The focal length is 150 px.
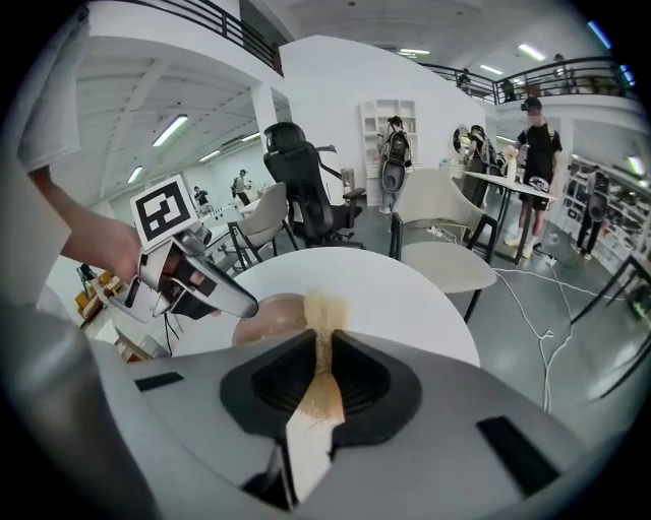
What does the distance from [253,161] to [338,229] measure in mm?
4664

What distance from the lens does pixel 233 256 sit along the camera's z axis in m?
1.675

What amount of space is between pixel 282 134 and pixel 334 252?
0.843 meters

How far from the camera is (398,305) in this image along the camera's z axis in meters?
0.224

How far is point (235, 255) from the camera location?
1676mm

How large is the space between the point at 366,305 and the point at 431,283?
12.3 cm

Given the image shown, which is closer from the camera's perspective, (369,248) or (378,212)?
(369,248)

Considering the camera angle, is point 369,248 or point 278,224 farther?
point 369,248

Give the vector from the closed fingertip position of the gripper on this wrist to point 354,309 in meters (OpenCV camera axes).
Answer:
(0.052, 0.032, 0.131)

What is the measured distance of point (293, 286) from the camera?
0.985ft

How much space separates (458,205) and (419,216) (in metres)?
0.226

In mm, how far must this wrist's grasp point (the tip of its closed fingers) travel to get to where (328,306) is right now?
19

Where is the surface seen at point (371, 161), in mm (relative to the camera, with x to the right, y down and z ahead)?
(822, -1723, 2477)

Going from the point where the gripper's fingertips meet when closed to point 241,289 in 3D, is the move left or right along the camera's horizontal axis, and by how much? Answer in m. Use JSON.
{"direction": "left", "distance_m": 0.103}

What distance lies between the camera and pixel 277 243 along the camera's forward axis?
77.35 inches

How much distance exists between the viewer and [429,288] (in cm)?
22.9

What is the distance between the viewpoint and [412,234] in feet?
5.591

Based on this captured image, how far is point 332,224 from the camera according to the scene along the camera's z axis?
1.044m

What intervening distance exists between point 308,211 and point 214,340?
98.3 cm

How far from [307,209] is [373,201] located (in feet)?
6.210

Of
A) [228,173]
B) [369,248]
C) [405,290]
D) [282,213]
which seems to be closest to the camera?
[405,290]

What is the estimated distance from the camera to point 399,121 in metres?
1.691

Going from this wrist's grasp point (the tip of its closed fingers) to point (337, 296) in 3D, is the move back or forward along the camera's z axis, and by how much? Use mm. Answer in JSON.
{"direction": "forward", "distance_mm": 158}

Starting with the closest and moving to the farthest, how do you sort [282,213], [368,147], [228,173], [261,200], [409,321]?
[409,321] < [261,200] < [282,213] < [368,147] < [228,173]

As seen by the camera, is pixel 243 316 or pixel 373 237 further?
pixel 373 237

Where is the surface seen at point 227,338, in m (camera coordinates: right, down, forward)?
(-0.171, 0.142, 0.220)

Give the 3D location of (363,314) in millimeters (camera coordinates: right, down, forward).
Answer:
(57, 89, 226)
